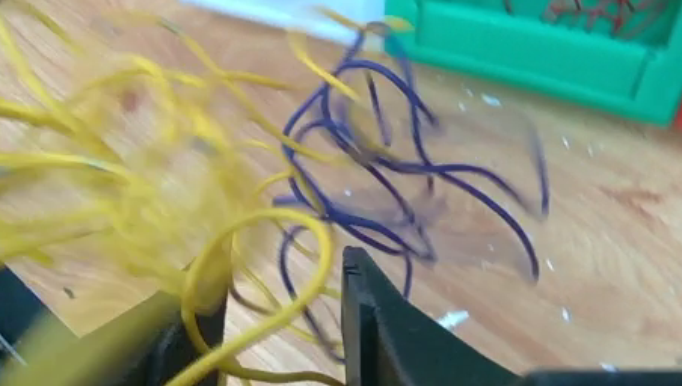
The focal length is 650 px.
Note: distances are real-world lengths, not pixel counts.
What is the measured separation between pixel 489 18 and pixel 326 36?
3.05 inches

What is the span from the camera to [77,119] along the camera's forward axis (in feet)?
1.179

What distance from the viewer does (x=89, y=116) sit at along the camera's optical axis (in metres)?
0.366

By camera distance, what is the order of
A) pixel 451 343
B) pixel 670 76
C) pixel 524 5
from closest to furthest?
pixel 451 343, pixel 670 76, pixel 524 5

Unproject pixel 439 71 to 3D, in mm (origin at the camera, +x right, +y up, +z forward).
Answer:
(47, 58, 313)

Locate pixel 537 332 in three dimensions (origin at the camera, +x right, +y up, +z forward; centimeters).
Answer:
(8.0, -5.7, 27.0)

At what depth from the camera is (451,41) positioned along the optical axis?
0.899 ft

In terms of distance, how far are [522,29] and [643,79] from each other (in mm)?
48

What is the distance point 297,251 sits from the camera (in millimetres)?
308

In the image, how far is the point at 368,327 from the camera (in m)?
0.096

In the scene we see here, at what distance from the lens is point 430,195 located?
299 mm

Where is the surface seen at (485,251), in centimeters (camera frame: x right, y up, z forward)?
(6.2, -2.5, 28.5)

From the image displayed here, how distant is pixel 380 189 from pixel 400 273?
4.1cm

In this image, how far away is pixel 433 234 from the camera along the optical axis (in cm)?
29.3

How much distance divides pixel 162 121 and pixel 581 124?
0.693 ft

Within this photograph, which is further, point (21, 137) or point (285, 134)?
point (21, 137)

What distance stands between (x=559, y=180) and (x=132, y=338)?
0.232 meters

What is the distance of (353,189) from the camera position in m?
0.310

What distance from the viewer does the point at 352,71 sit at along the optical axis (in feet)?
1.066

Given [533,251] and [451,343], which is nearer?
[451,343]

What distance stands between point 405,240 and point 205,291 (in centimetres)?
19.0

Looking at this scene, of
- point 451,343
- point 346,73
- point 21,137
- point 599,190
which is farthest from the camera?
point 21,137

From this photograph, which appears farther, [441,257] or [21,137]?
[21,137]
